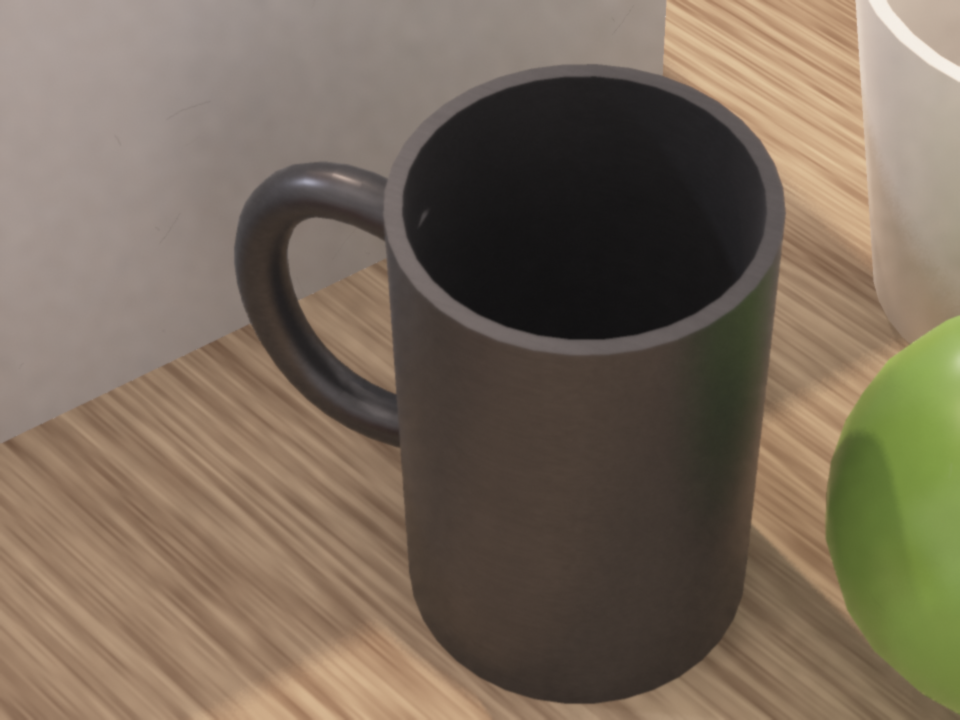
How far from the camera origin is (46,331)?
48.1 cm

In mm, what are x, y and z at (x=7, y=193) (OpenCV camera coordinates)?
(-87, -31, 450)

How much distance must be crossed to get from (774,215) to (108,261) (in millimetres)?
147

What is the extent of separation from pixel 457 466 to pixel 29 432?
0.123 m

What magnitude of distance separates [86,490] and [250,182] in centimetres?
7.0

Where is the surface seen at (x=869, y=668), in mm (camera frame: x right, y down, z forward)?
(73, 58, 457)

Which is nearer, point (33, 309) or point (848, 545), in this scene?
point (848, 545)

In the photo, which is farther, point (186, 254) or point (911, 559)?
point (186, 254)

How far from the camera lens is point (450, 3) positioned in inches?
19.05

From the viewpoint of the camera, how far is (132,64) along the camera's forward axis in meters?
0.446

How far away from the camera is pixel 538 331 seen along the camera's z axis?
466 mm

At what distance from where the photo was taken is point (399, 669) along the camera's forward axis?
459 millimetres

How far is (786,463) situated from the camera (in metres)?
0.488

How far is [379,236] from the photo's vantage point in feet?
1.379

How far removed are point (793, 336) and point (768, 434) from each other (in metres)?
0.027

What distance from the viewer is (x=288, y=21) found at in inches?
18.18

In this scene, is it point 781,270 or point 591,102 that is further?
point 781,270

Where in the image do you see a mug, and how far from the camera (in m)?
(547, 441), 0.394 m
